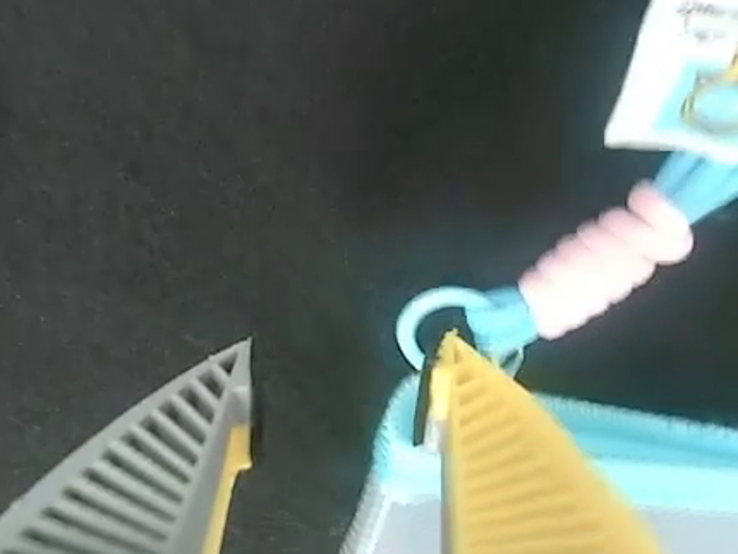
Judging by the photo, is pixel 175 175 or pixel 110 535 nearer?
pixel 110 535

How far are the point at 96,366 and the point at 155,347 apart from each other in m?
0.01

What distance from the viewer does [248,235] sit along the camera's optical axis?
5.93 inches

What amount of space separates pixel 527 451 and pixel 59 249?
3.88 inches

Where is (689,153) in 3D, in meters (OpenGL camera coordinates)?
(0.055, 0.021, -0.136)

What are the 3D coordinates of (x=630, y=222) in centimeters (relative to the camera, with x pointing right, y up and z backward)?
(4.7, 1.0, -14.3)

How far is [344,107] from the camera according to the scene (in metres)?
0.14

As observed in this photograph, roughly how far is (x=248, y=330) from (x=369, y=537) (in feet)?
0.21

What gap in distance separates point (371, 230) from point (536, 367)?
1.88 inches

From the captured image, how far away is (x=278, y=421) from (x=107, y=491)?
78 mm

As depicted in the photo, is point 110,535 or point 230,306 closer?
point 110,535

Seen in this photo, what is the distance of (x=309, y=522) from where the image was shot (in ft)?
0.61

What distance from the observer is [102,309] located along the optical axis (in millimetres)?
157

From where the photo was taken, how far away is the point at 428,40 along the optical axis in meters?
0.13

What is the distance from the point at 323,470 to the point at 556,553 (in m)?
0.10

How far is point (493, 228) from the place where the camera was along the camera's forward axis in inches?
5.98

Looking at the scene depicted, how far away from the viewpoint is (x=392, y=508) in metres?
0.18

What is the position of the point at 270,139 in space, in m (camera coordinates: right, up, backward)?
(-0.018, 0.025, -0.142)

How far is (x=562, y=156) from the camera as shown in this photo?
0.14m

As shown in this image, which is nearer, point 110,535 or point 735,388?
point 110,535

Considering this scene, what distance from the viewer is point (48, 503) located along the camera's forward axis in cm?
9.2
